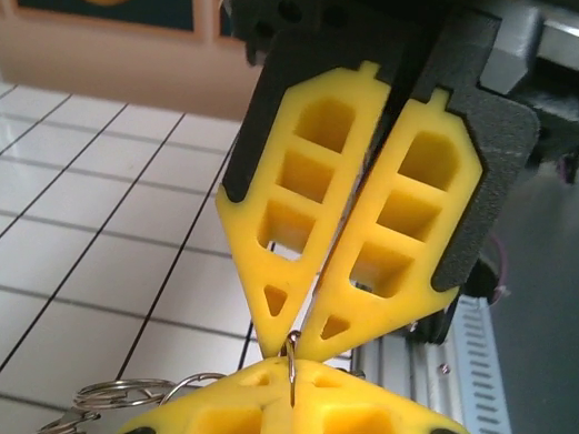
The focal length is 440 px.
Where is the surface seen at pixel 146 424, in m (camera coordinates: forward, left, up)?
(0.065, 0.022, -0.031)

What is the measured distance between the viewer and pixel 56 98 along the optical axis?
2.378 ft

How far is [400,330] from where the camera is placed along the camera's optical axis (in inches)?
17.16

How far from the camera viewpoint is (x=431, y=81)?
88 mm

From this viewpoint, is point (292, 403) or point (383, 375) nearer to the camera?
point (292, 403)

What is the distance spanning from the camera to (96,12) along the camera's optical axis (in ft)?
2.329

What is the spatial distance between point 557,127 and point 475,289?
1.362 ft

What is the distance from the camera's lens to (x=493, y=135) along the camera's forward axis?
88 mm

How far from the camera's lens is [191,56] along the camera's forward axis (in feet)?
2.389

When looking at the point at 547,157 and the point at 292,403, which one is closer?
the point at 292,403

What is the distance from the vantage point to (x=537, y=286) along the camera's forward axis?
0.502m

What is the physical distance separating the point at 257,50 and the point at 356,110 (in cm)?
6.3

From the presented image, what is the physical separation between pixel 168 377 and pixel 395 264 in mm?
338

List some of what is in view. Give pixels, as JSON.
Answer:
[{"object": "keyring", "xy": [120, 395]}]

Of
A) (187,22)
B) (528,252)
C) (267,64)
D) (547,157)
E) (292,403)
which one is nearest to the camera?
(292,403)

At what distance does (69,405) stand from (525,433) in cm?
38.2

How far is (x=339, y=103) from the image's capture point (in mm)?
91

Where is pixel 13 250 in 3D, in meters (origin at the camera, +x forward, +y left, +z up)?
(0.470, 0.300, -0.036)
